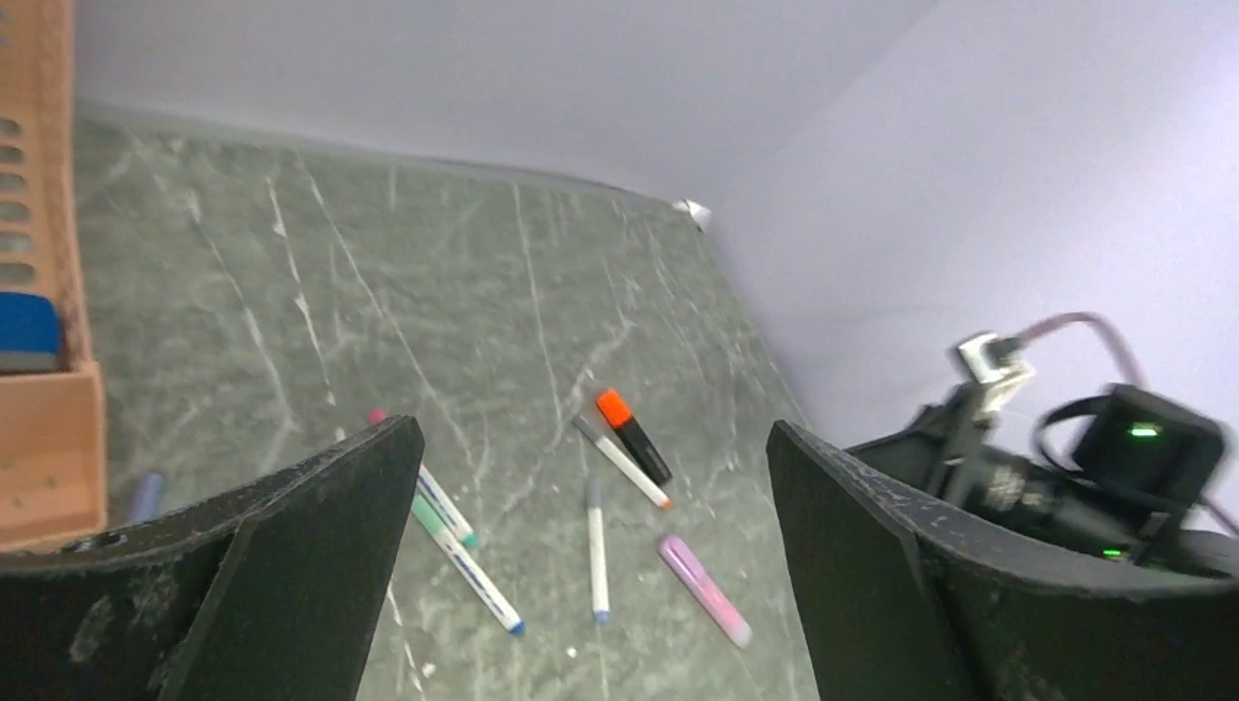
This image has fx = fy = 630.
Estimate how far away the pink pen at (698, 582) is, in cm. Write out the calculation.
Physical span: about 12.2 cm
Edges: (664, 538), (746, 644)
Apparent span = sqrt((746 - 664)^2 + (644 - 538)^2) = 134 px
Depth = focal length * physical span / apparent span = 630 * 12.2 / 134 = 57.4 cm
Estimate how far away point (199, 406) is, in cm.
40.4
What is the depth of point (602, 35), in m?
0.630
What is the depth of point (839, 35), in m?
0.765
